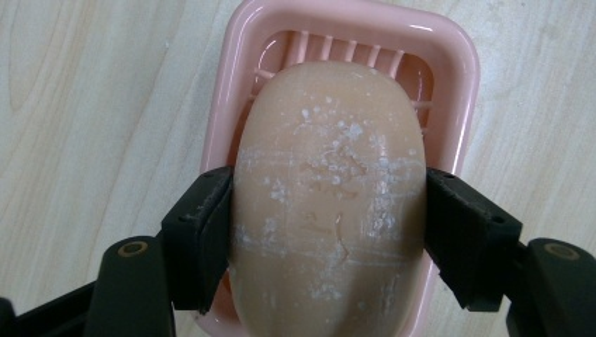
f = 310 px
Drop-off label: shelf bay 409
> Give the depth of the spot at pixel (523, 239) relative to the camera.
About 5.3 inches.
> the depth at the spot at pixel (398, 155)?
About 3.1 inches.
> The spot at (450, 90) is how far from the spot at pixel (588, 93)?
About 3.2 inches.
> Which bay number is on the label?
Bay 409
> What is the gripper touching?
The gripper has its two black jaws around a peach-coloured bar of soap.
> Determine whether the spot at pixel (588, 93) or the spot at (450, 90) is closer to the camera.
The spot at (450, 90).
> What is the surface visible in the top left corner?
A light wood-grain surface
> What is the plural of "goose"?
The plural of "goose" is "geese".
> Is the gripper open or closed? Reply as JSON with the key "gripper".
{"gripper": "open"}
